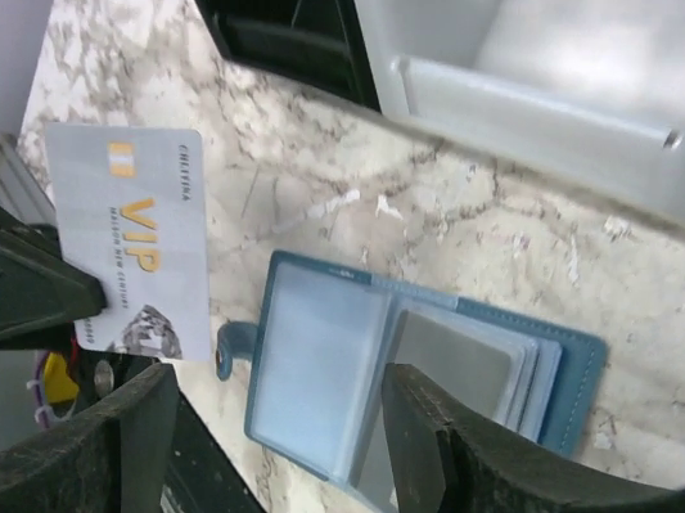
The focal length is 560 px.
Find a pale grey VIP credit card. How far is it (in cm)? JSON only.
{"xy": [131, 244], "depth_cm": 19.1}
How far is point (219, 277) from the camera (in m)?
0.344
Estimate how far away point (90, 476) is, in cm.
8.8
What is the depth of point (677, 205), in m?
0.148
